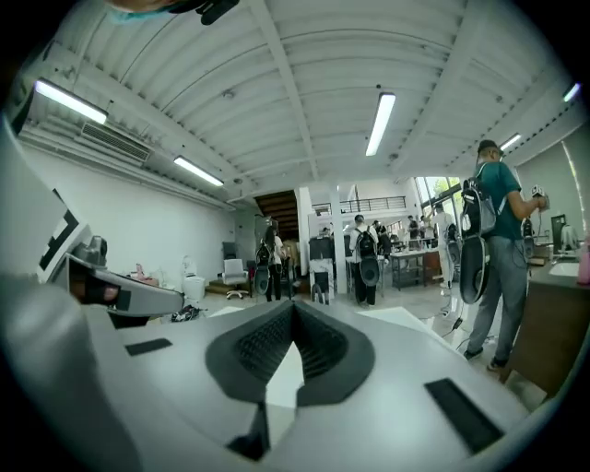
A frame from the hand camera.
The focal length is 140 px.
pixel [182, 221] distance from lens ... 2.90m.
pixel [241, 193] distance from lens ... 3.69m.
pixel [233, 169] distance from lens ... 2.64m.
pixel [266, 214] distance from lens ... 4.46m.
